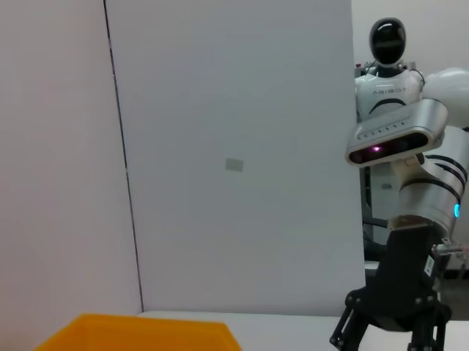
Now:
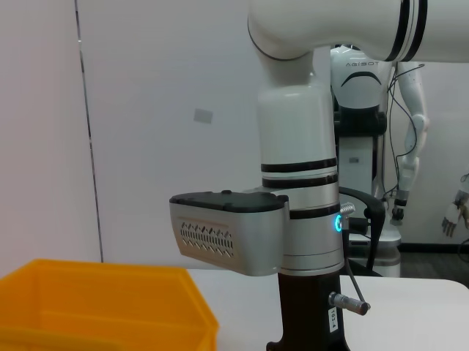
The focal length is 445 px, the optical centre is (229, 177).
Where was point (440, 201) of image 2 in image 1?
out of view
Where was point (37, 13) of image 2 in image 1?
[79, 79]
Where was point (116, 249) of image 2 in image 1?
[154, 294]
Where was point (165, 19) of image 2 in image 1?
[197, 76]
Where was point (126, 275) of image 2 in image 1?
[168, 329]
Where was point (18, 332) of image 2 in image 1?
out of view
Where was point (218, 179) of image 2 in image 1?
[251, 224]
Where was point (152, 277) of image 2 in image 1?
[192, 332]
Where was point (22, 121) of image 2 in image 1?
[68, 179]
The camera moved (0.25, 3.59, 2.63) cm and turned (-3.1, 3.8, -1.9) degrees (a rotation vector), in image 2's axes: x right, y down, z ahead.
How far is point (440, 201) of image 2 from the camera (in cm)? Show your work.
Match in image 1: out of view, so can't triangulate
Depth ≈ 267.7 cm
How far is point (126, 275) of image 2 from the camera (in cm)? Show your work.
Match in image 1: (168, 329)
Lens distortion: small
Corrected for the turn = (168, 329) rotated by (3.1, -3.8, 1.9) degrees = (134, 302)
Disparity in y = 302 - 275 = 27 px
Pixels from centre = 302 - 177 = 125 px
Depth = (focal length * move down - pixels from centre * move ahead) / disparity = (445 * 3.59 - 125 * 2.63) / 27 = (1597.55 - 328.75) / 27 = 1268.8 / 27 = 47.0 cm
